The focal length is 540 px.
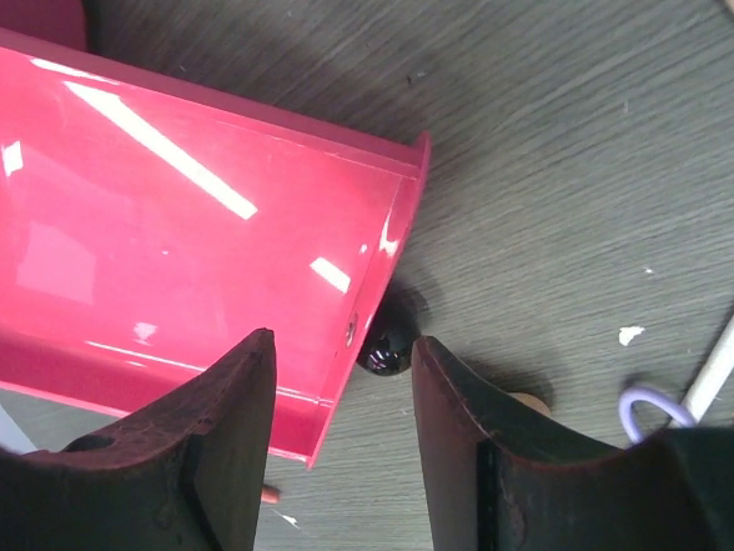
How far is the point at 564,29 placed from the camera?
0.162 metres

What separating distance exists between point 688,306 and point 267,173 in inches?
6.18

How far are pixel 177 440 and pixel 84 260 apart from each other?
19.2 cm

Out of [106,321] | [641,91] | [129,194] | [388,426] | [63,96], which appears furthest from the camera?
[388,426]

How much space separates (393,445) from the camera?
28.8 centimetres

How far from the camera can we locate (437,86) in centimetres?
18.7

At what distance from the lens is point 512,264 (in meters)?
0.206

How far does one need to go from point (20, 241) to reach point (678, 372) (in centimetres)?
27.3

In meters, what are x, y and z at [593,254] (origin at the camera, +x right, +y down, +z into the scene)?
(0.079, -0.007, 0.191)

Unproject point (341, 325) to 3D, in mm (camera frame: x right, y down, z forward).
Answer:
(-12, 23, 251)

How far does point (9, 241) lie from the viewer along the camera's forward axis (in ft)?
0.763

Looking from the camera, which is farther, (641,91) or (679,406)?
(679,406)

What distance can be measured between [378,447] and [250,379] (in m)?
0.203

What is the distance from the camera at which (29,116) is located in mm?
194

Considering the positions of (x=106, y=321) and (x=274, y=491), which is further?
(x=274, y=491)

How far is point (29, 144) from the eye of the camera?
202 mm

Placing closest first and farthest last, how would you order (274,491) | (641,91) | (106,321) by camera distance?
1. (641,91)
2. (106,321)
3. (274,491)

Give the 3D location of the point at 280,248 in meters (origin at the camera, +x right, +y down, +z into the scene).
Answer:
(-0.037, -0.012, 0.229)

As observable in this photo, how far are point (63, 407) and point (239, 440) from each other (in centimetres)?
45.2

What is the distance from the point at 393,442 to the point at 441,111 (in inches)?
6.90

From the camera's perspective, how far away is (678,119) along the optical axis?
160mm

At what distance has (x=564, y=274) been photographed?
0.199 m

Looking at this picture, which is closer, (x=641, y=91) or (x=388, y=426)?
(x=641, y=91)
